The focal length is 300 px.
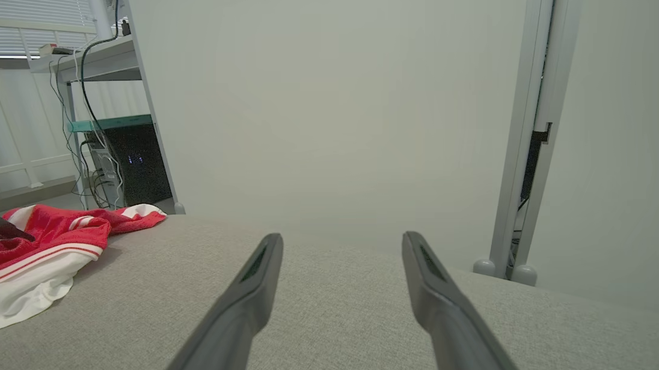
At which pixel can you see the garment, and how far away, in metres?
(32, 258), 0.315 metres

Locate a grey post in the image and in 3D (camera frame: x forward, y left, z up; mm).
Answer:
[531,126], at (476, -326, 95)

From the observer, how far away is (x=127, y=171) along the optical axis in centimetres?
172.4

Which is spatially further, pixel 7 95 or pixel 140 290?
pixel 7 95

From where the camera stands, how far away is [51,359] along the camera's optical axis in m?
0.213

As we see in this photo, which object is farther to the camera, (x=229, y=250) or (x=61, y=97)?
(x=61, y=97)

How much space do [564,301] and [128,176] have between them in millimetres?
2030

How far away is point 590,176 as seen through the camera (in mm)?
448

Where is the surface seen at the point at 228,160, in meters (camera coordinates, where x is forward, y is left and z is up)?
(0.839, 0.280, 0.066)

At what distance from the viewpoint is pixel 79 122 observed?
1.478 metres

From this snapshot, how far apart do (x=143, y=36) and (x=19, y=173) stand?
1.974 m

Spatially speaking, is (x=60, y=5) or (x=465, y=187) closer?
(x=465, y=187)

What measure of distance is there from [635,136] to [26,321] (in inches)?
30.24

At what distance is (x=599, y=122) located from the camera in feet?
1.404

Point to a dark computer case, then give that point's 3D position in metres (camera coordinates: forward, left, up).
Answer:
[128,161], at (1.732, 1.154, 0.134)

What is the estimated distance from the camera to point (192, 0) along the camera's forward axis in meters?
0.742

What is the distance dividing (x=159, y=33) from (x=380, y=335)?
37.12 inches

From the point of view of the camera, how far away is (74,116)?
62.06 inches

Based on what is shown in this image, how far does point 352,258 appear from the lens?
0.352 meters

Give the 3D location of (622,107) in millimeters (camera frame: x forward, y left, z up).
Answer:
(410, -420, 113)
